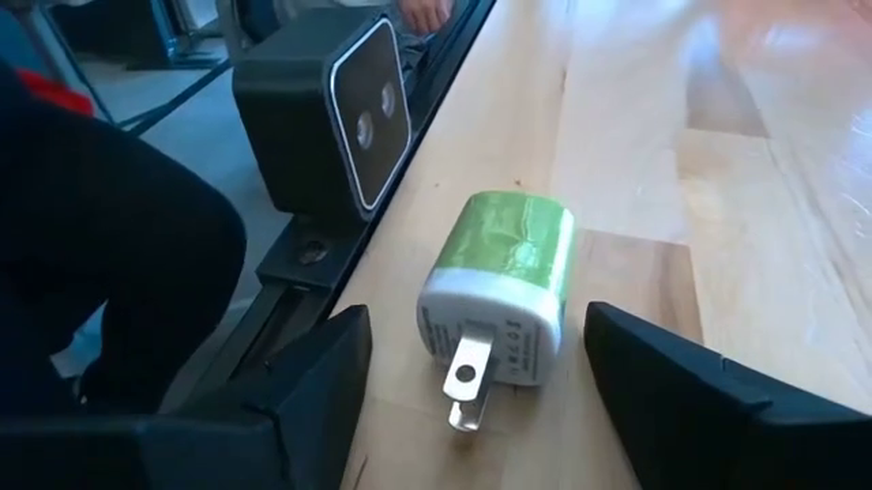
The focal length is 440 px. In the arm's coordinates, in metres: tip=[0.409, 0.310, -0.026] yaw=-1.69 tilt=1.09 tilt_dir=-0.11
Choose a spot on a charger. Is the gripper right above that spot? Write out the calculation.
Charger: at (492, 300)
Where the gripper would land: (488, 320)
Error right in the picture ≈ -0.001 m
Error up in the picture ≈ -0.011 m (measured in the arm's xy plane; from this camera angle, the point appears above the landing spot)
Picture right, in the arm's axes = (cos(yaw), sin(yaw)) = (cos(-1.69), sin(-1.69)) = (-0.119, -0.993)
Picture up, in the arm's axes = (-sin(yaw), cos(yaw)) = (0.993, -0.119)
Move = error right × picture right + error up × picture up = -0.001 × (-0.119, -0.993) + (-0.011) × (0.993, -0.119) = (-0.011, 0.002) m
Goal = tip + move = (0.409, 0.310) + (-0.011, 0.002) = (0.398, 0.312) m
Distance to move = √((-0.011)² + 0.002²) = 0.011 m
Lined up (within 0.02 m)? 0.011 < 0.02, so yes
